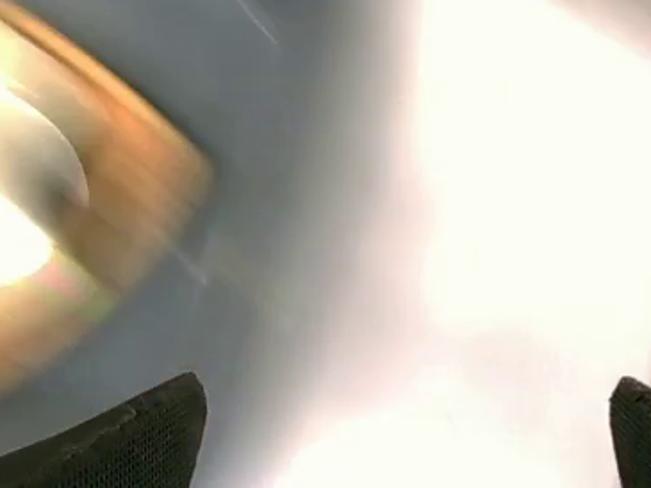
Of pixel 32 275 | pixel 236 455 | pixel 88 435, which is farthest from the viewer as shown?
pixel 236 455

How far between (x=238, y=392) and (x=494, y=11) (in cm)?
27.4

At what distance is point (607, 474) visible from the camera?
0.47 m

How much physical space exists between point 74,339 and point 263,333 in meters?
0.10

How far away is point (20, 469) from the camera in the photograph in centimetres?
9.6

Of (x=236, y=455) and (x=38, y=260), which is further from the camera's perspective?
(x=236, y=455)

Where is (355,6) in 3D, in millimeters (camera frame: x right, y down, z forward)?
(18, -134, 409)

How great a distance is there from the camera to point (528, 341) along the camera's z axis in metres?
0.45

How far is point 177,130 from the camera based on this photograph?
0.39 m

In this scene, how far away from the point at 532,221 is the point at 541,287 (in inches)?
1.74

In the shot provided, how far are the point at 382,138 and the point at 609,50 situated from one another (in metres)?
0.16

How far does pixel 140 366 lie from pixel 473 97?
249mm

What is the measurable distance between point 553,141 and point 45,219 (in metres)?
0.30

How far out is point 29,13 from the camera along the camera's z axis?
36.8 centimetres

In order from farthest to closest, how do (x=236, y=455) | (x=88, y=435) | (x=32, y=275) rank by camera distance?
(x=236, y=455) → (x=32, y=275) → (x=88, y=435)

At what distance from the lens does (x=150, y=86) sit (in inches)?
14.96

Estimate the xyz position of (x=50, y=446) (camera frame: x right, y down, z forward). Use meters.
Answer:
(-0.040, 0.030, 0.107)

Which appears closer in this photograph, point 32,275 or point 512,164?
point 32,275

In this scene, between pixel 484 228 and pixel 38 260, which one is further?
pixel 484 228

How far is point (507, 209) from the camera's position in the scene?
1.431ft

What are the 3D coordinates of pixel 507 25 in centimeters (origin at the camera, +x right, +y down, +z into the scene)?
(11.1, -13.3, 42.6)

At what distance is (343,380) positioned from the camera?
42.5cm

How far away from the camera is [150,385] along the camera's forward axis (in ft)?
1.32
